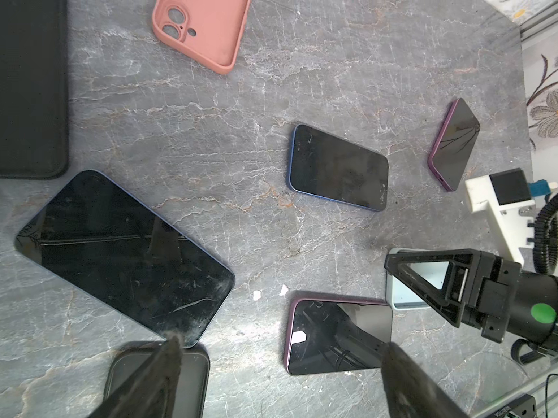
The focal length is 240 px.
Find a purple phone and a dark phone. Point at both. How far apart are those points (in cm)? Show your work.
Purple phone: pixel (448, 160), depth ≈ 38.2 cm
Dark phone: pixel (337, 170), depth ≈ 28.2 cm
Gap across the image ≈ 20.0 cm
Depth gap = 38.2 − 28.2 = 10.0 cm
Straight-line distance = √(gap across the image² + depth gap²) = √(20.0² + 10.0²) = 22.4 cm
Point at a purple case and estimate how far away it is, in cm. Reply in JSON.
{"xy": [322, 298], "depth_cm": 26.1}
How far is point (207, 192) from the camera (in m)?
0.226
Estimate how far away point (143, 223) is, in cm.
19.4
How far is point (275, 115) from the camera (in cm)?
26.3
